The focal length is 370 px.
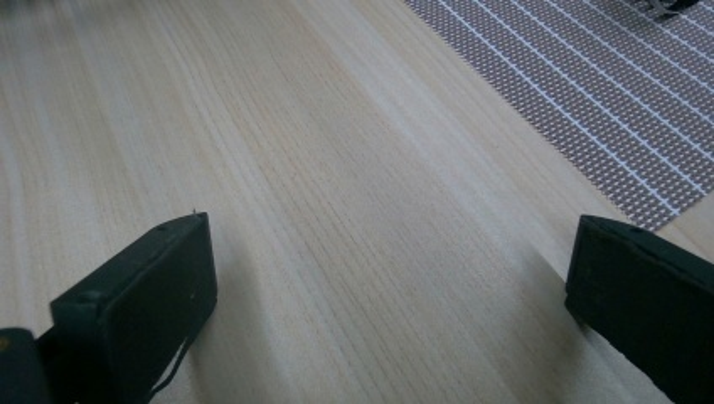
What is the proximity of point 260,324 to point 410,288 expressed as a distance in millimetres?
40

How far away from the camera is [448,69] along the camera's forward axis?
5.17 inches

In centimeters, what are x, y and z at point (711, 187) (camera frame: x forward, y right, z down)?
(10.9, 10.7, -0.4)

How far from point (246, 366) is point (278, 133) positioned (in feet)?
0.227

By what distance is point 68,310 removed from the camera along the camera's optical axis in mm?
51

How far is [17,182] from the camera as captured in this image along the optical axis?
11.2cm

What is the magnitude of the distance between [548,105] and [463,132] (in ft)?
0.105

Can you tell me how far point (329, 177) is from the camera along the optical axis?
0.368 feet

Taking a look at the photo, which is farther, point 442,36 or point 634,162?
point 442,36

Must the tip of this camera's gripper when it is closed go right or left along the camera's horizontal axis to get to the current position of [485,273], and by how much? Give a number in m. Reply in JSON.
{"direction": "right", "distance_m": 0.026}

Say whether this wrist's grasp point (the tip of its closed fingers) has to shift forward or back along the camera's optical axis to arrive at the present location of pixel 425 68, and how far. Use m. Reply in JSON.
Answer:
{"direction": "forward", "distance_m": 0.019}

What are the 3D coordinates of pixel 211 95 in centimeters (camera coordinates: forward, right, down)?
(12.7, -5.0, -3.7)

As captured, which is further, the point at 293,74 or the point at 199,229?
the point at 293,74

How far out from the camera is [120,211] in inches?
4.24

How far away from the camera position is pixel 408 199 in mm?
109

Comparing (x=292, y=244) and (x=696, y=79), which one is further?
(x=696, y=79)

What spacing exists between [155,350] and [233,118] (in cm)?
8.0

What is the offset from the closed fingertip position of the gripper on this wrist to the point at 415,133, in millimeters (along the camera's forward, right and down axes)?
(7, 10, -29)

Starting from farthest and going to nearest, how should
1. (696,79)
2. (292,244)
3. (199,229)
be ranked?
(696,79) > (292,244) > (199,229)

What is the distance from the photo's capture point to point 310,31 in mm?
140

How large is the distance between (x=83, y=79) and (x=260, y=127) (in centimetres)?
7.0

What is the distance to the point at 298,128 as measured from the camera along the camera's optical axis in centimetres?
12.0

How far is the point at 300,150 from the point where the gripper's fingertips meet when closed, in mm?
35

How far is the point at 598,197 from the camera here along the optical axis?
108 millimetres

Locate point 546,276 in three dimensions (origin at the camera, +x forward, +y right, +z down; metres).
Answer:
(0.098, 0.051, 0.020)

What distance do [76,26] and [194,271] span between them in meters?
0.132

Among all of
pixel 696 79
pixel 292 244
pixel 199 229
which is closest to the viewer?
pixel 199 229
